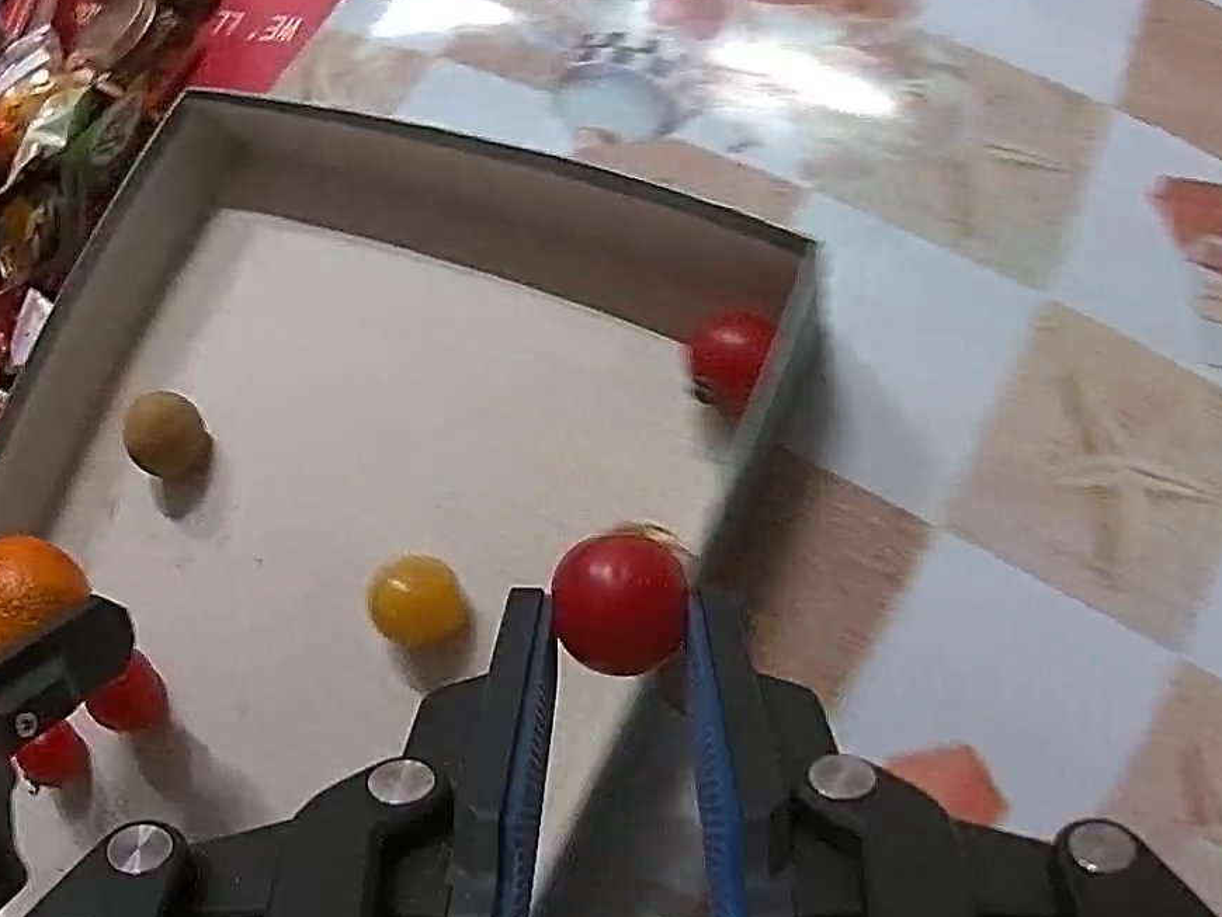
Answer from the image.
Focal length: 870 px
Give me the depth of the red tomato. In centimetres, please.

11.3

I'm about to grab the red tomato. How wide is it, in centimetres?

1.9

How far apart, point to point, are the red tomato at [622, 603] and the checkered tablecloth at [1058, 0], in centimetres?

22.2

